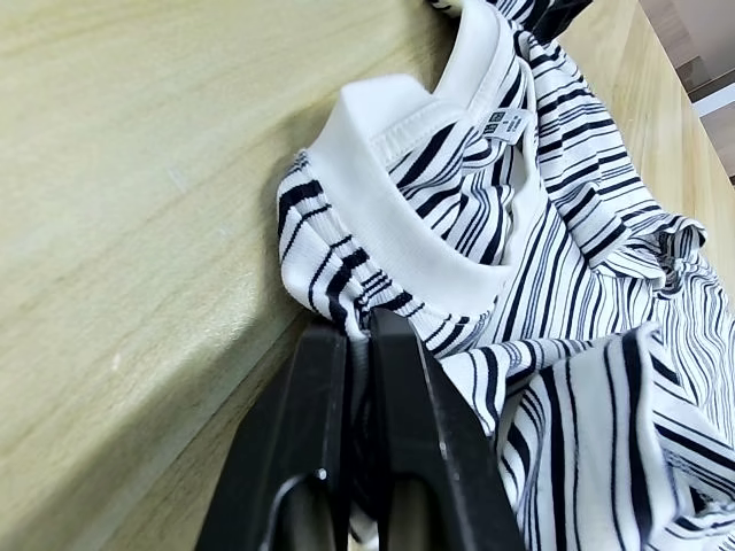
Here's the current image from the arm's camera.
What is the depth value of pixel 272,361, in cm? Answer in a sentence.
=> The camera is 9.0 cm from pixel 272,361.
What's the spatial distance between pixel 294,257 and pixel 364,338, in cm? Tell me briefly.
=> Roughly 2.7 cm in a straight line.
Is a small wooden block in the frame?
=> No.
Point to a small white neck tag, then give the depth in cm. If it isn't there, say "N/A".
=> 507,116, 15.0 cm
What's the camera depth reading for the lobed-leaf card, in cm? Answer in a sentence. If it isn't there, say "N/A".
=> N/A
